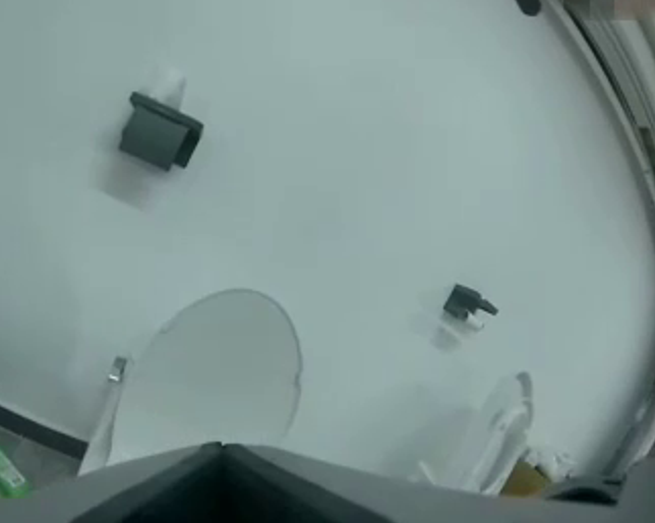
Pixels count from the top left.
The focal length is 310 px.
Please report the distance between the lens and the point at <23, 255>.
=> Approximately 0.555 m.
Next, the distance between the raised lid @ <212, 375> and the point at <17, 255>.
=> Approximately 0.652 m.
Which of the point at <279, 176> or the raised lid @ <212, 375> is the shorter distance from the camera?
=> The raised lid @ <212, 375>.
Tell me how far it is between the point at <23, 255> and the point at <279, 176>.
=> Approximately 0.753 m.
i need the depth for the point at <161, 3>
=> Approximately 0.625 m.
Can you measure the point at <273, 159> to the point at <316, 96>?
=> Approximately 0.226 m.
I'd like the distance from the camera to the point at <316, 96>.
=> Approximately 0.845 m.
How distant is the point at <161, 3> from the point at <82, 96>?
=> Approximately 0.344 m.
